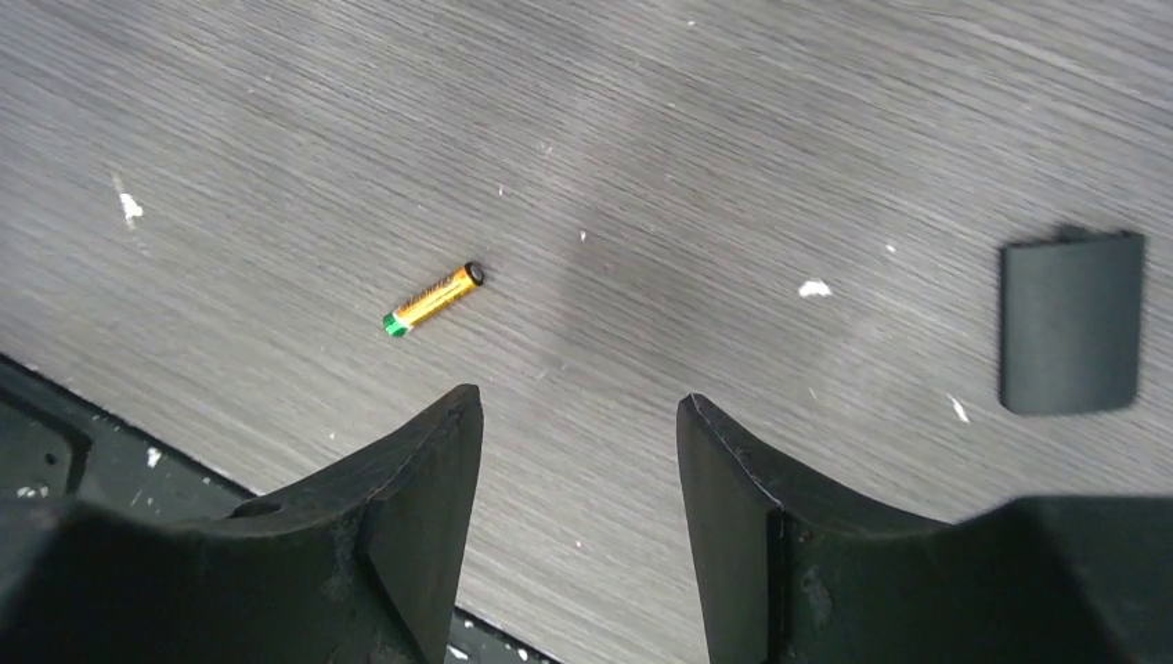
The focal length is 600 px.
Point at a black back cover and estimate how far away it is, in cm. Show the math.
Pixel: (1072, 323)
Opposite edges: (1072, 226), (1072, 414)
Span in pixels = 414 - 226 = 188 px
Physical span ≈ 6.1 cm
Depth = focal length * physical span / span in pixels = 600 * 6.1 / 188 = 19.5 cm
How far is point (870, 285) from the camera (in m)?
0.201
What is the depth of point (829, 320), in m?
0.206
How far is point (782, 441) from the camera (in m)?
0.219
